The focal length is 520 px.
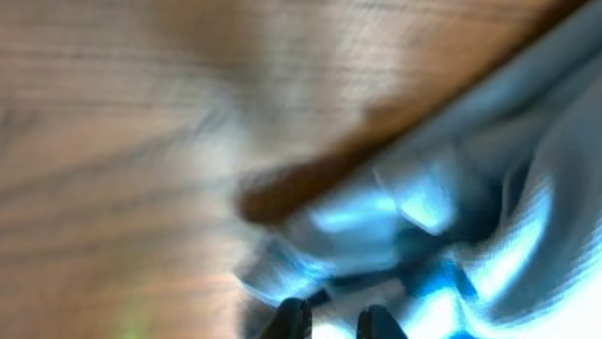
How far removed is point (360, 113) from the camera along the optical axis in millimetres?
98

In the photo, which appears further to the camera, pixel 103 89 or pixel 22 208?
pixel 22 208

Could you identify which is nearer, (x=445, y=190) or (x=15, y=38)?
(x=15, y=38)

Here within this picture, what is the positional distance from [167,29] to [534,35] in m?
0.06

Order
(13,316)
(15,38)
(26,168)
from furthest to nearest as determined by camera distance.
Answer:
1. (13,316)
2. (26,168)
3. (15,38)

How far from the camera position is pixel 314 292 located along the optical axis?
0.14m

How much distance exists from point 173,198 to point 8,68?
0.135ft

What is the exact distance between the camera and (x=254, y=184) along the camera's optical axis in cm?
11.1

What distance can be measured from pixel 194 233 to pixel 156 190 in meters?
0.02

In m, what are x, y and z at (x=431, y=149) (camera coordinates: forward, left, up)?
(0.103, -0.027, 0.004)

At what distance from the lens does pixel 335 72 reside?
8.9cm

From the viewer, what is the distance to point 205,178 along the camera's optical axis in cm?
10.8

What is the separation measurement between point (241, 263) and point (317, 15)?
0.08 metres

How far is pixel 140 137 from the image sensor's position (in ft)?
0.32

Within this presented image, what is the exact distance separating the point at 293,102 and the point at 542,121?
4.7 cm

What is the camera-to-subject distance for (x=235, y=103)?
3.68 inches

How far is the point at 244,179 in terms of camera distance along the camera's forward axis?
4.33 inches

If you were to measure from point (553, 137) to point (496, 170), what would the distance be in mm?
14

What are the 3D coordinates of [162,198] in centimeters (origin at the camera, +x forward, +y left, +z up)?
(11.2, 2.9, -0.6)

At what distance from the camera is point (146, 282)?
13.8 cm

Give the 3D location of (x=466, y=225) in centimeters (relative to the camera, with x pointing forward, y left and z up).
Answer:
(11.0, -3.6, -1.2)

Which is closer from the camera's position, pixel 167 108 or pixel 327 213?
pixel 167 108

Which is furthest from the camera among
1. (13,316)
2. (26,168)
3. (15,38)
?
(13,316)
